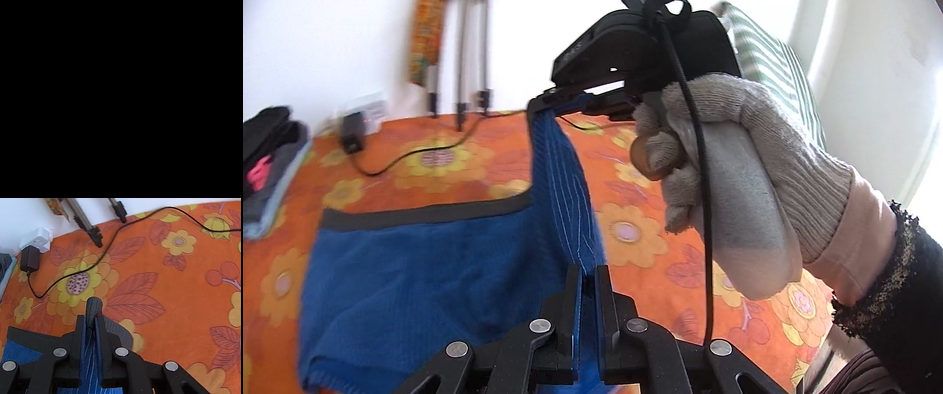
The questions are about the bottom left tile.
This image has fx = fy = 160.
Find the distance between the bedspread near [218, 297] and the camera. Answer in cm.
~21.1 cm.

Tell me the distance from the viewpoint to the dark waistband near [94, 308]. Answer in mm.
~132 mm.

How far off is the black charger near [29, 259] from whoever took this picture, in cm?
~36.4 cm.

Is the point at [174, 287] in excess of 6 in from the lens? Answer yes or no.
Yes.

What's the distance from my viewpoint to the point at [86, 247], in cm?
~36.3 cm.

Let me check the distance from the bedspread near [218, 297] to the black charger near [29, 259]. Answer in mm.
~420 mm.

